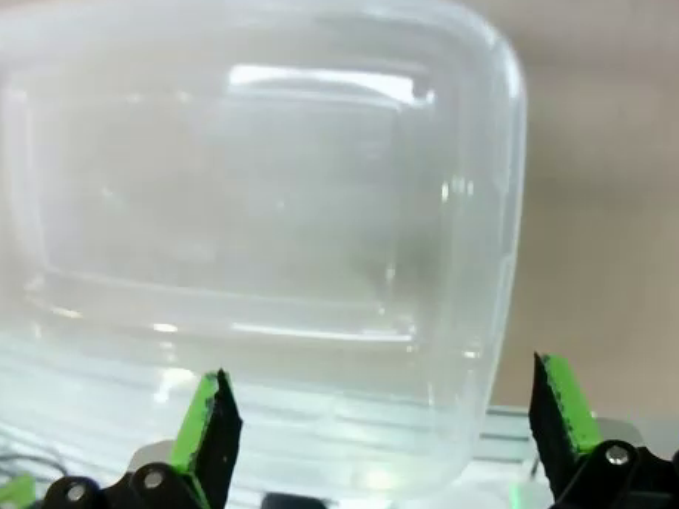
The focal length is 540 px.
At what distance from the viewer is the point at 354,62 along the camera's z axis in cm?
25.8

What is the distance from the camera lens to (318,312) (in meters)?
0.306

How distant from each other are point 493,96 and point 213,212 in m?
0.163

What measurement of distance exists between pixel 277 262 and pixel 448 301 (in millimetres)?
98

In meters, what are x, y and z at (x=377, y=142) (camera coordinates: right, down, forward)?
(0.019, -0.057, 0.269)

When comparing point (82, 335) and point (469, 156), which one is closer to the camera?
point (469, 156)

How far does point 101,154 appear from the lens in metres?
0.297

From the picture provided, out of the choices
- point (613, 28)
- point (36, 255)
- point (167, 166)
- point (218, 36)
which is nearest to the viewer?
point (613, 28)

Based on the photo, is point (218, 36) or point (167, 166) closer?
point (218, 36)

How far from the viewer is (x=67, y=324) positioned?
344 millimetres

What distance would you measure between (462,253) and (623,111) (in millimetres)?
115

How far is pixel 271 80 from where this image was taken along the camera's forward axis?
267 millimetres

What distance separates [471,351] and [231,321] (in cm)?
14.2

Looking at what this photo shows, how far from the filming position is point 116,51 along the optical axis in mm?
275

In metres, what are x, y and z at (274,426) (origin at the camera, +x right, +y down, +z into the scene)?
(-0.044, 0.113, 0.340)

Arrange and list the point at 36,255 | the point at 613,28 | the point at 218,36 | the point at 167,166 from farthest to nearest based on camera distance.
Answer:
the point at 36,255, the point at 167,166, the point at 218,36, the point at 613,28

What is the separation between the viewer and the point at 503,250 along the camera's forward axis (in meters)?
0.272

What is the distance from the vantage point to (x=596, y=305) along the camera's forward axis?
0.278m

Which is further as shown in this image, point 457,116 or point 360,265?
point 360,265

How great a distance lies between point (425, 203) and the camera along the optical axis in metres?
0.275

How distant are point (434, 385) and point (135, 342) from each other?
0.195m

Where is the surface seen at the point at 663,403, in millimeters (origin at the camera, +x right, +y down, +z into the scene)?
(206, 96, 291)
